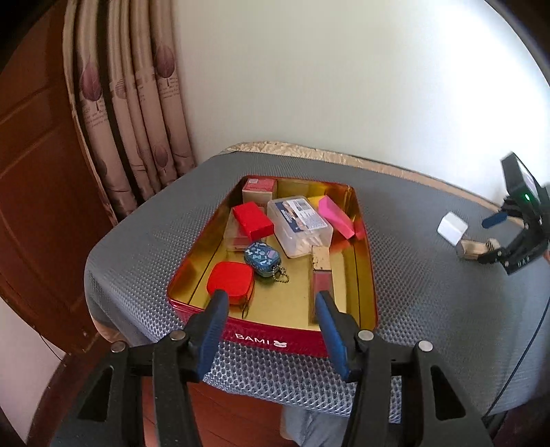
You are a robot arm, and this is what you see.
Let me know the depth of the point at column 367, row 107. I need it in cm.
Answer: 45.6 centimeters.
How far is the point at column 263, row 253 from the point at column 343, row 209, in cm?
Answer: 16.3 centimeters.
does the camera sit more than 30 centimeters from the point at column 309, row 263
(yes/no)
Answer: No.
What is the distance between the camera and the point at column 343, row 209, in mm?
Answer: 325 millimeters.
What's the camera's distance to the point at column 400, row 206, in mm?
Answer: 349 millimeters.
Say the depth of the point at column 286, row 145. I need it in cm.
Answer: 59.6 centimeters.
